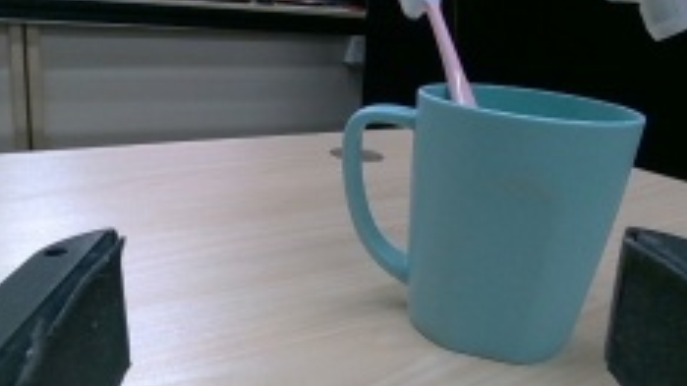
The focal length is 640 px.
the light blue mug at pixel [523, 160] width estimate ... 0.109 meters
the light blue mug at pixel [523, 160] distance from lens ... 0.223 meters
